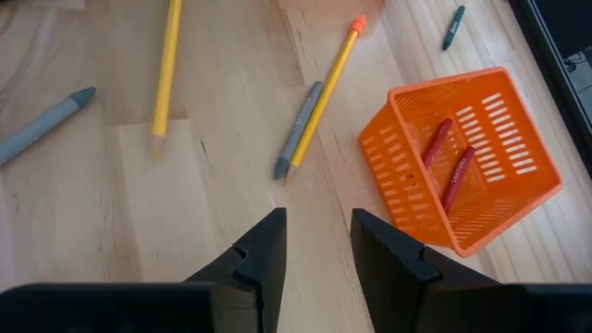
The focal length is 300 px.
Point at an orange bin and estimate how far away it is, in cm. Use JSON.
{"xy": [512, 179], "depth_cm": 27.0}
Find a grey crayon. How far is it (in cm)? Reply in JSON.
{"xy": [280, 170], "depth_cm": 20.5}
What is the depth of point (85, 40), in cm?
17.8
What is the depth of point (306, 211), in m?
0.206
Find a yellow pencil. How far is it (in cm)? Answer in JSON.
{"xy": [173, 22], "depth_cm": 20.1}
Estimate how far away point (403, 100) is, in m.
0.213
